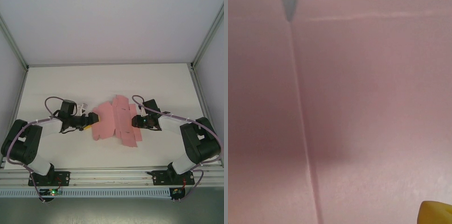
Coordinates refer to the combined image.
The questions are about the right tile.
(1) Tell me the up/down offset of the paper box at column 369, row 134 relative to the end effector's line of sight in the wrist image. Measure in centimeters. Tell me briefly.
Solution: Just 1.8 centimeters up.
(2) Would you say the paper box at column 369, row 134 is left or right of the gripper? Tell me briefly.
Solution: Right, judging by the image.
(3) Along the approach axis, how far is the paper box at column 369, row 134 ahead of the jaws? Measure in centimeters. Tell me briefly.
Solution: 3.5 centimeters or so.
